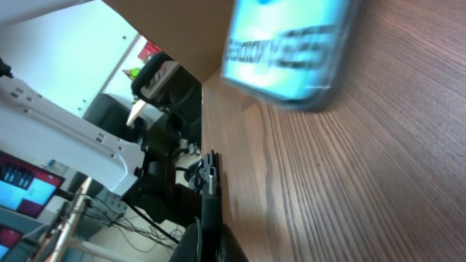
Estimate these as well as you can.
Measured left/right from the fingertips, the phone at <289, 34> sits 0.021 metres to the right.
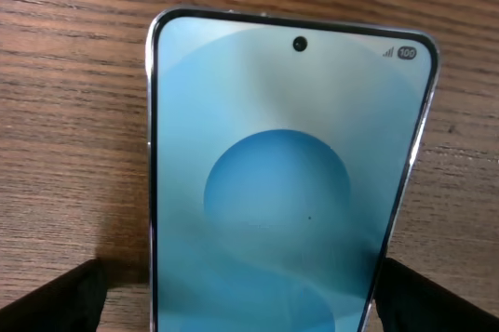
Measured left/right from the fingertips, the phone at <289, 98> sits 0.013 metres to the right.
